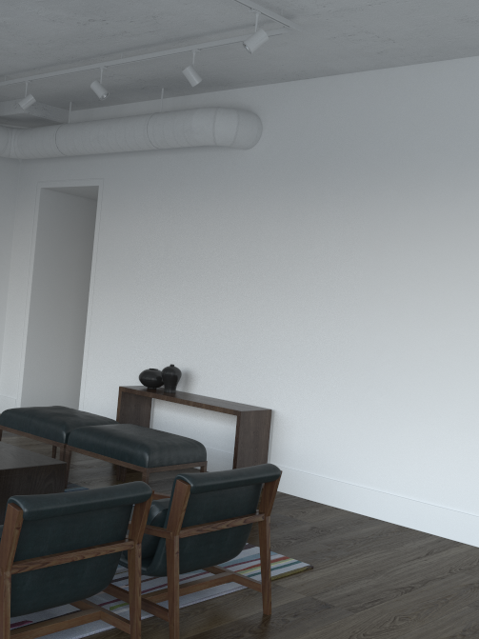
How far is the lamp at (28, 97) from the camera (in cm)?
719.6
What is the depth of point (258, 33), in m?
4.915
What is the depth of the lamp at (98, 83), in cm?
652.9
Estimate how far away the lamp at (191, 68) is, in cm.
585.1
